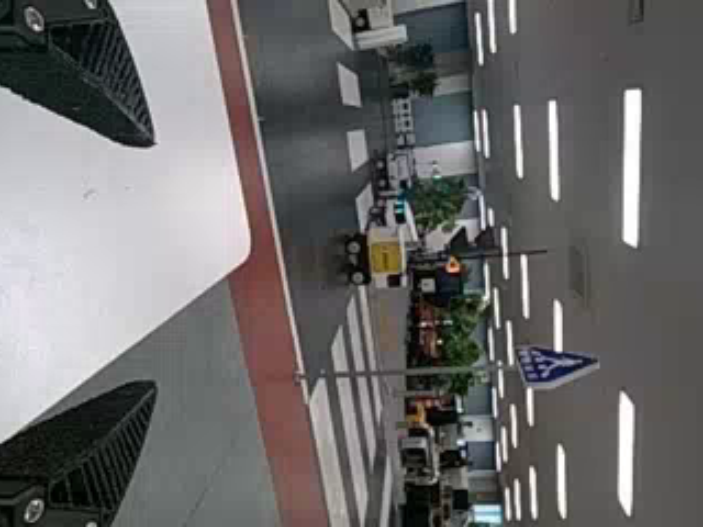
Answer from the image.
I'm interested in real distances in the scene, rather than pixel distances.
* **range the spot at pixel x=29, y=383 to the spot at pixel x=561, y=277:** 6.88 m.
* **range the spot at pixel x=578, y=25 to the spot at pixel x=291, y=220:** 3.63 m.
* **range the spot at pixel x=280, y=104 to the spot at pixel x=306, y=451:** 2.63 m.
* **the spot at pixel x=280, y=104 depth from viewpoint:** 3.69 m.
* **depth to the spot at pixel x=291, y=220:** 3.70 m.
